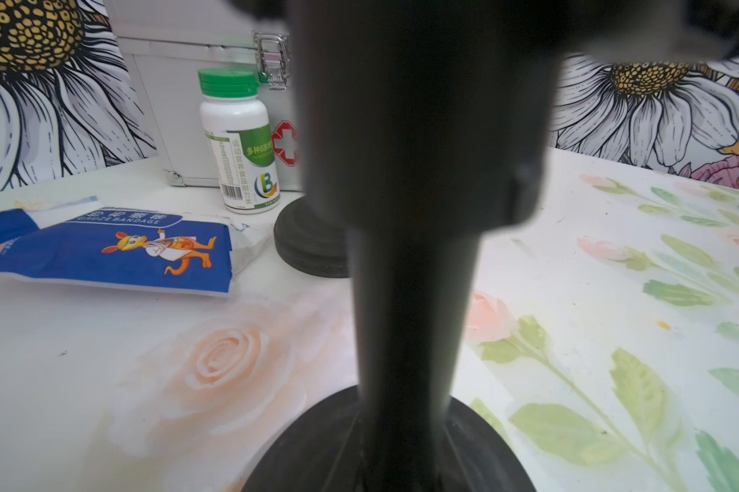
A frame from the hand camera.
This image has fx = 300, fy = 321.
**For a two-finger grasp, how wide is the white bottle at 239,139?
1) 0.05 m 2) 0.11 m 3) 0.02 m**
1)

**Which of the two, the blue gauze bandage pack at 121,249 or the white bottle at 239,139, is further from the camera?
1) the white bottle 2) the blue gauze bandage pack**
1)

**What distance is there between the white bottle at 239,139 and the blue gauze bandage pack at 121,249?
1) 0.08 m 2) 0.12 m 3) 0.18 m 4) 0.27 m**
2)

